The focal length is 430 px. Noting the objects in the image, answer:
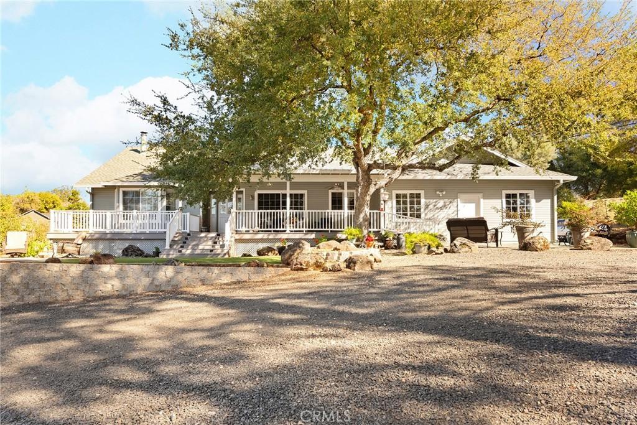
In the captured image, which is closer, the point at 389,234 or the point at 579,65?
the point at 579,65

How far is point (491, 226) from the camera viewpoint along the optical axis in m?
19.4

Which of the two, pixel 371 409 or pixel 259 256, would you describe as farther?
pixel 259 256

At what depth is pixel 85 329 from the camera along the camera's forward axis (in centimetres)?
618

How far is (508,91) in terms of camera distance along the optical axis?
11953 mm

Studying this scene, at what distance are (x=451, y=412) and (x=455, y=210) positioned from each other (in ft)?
56.4

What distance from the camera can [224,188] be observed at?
1223 centimetres

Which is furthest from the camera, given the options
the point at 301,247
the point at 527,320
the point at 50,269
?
the point at 301,247

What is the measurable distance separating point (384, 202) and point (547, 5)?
8.60m

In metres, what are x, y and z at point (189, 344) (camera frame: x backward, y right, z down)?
(-5.09, -1.51, 1.54)

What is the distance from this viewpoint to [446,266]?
9.98m

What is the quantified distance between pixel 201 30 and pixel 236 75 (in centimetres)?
466

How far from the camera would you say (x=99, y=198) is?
1970cm

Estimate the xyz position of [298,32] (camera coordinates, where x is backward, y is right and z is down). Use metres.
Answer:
(-10.27, -0.46, -4.25)

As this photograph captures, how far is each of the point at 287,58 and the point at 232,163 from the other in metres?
2.93

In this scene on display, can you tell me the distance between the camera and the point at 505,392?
11.2 ft

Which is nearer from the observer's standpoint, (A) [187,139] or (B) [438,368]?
(B) [438,368]

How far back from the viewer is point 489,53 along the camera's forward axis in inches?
466

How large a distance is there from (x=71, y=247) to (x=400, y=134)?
12.2 meters

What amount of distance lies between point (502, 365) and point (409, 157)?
10459 millimetres

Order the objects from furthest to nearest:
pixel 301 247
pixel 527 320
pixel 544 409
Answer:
pixel 301 247, pixel 527 320, pixel 544 409

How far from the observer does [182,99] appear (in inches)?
542

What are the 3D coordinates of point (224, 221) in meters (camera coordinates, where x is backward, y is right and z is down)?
(-19.42, -4.22, 0.39)
